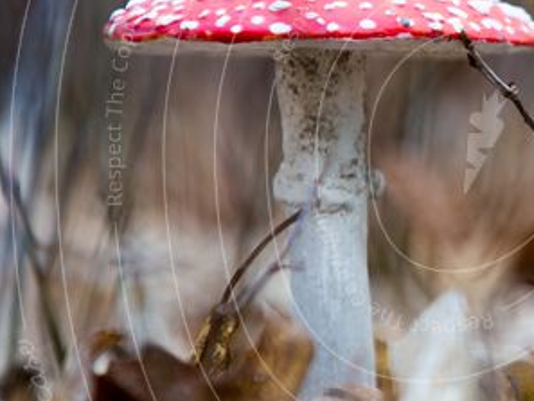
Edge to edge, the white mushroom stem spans 2.0 cm.
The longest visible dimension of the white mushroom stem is 9.1 cm.
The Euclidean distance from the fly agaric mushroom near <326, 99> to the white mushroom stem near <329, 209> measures 3.0 cm.
